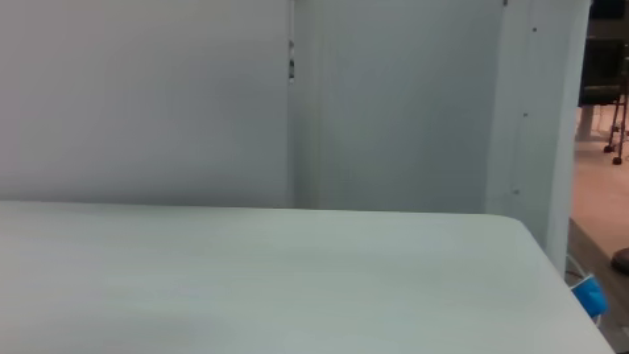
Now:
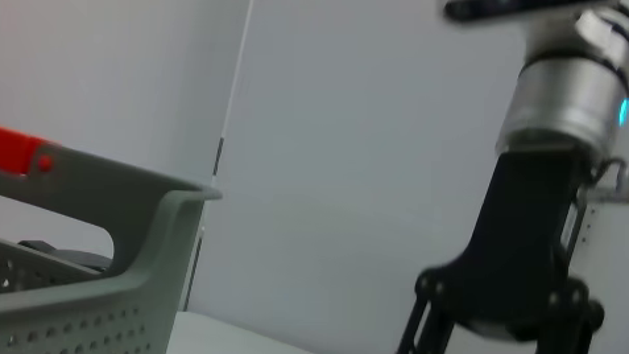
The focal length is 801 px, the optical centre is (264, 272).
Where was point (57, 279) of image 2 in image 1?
out of view
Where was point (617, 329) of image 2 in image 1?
[363, 70]
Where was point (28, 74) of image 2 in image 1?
out of view
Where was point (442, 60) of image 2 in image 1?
out of view
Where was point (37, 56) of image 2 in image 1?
out of view
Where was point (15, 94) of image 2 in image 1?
out of view
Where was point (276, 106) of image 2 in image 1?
out of view
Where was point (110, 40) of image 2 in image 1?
out of view
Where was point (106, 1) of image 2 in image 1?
out of view
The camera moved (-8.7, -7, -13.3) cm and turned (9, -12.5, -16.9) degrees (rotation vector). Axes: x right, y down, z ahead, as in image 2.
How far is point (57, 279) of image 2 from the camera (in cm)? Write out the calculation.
In image 1: out of view, so can't triangulate
Estimated depth ≈ 45.5 cm
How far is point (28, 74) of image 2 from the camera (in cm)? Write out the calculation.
In image 1: out of view, so can't triangulate
Estimated depth ≈ 60.7 cm
